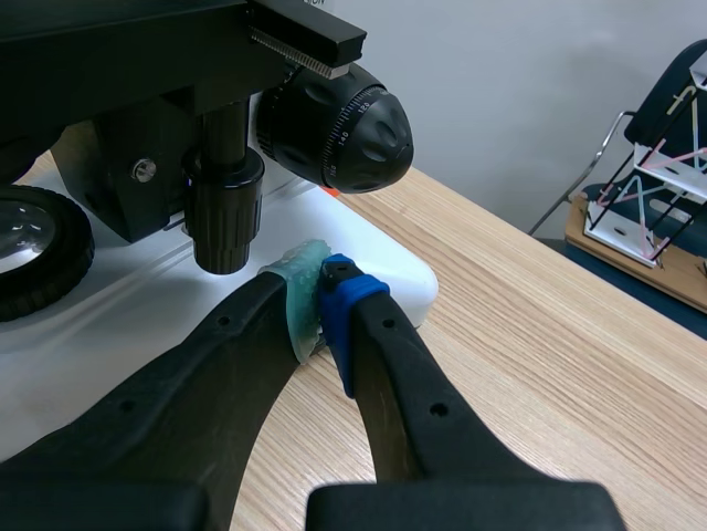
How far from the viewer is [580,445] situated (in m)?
0.27

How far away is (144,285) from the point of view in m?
0.17

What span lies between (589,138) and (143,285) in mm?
1144

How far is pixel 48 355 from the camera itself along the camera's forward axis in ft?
0.48

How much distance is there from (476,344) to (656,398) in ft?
0.45

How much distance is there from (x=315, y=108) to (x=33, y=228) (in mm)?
109

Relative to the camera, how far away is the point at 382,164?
0.530ft

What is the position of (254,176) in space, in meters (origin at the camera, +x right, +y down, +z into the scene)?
(-0.036, -0.030, 0.149)

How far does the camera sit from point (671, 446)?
0.917ft

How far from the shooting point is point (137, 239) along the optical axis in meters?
0.17

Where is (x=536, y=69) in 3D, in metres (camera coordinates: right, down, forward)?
(0.413, -0.456, 1.007)

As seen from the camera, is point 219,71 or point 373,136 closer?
point 219,71

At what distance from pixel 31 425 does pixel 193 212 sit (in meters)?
0.09

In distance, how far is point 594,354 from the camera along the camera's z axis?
0.32 metres

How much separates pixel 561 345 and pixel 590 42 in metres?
0.90

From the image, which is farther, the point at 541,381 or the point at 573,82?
the point at 573,82

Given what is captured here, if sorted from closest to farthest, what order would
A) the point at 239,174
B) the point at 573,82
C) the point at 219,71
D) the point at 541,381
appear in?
the point at 219,71
the point at 239,174
the point at 541,381
the point at 573,82

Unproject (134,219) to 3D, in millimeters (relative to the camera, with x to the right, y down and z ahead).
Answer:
(-83, -16, 157)

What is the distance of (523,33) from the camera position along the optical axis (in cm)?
97.2

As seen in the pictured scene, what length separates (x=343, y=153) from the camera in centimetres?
15.6

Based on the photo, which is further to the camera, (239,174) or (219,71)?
(239,174)

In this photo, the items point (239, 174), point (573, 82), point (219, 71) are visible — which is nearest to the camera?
point (219, 71)

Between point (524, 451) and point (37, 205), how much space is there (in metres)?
0.27
